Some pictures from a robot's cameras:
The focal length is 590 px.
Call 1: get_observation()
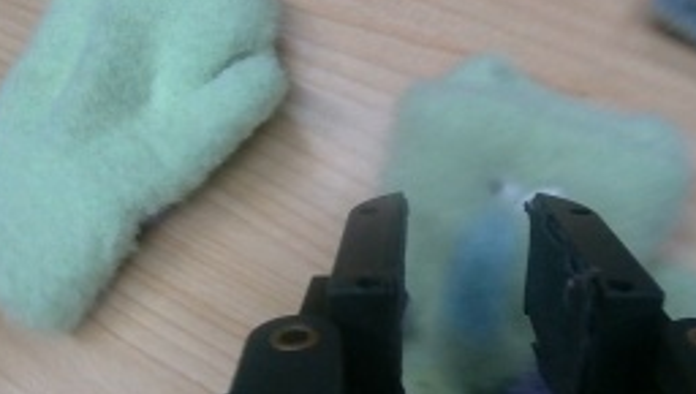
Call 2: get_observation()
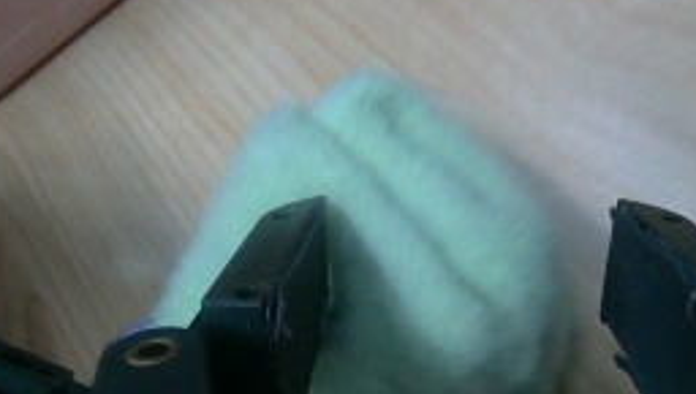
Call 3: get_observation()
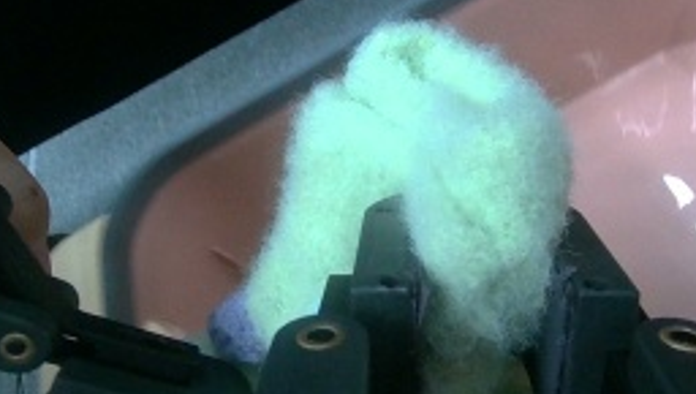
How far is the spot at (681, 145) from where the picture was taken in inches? 9.0 in
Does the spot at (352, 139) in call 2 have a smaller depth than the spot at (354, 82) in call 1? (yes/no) yes
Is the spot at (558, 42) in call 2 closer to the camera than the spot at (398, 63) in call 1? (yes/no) yes
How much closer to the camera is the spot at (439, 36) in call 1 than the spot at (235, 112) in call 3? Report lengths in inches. 1.8 in
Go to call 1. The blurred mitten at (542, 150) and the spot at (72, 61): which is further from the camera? the spot at (72, 61)
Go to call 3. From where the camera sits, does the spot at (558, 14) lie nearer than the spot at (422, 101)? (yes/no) no
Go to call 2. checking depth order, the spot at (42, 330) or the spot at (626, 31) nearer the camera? the spot at (626, 31)
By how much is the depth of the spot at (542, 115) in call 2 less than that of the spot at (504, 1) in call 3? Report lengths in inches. 2.9 in
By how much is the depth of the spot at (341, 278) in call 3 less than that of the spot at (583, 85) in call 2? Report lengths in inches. 2.3 in
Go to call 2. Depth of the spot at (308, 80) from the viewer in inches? 7.2 in
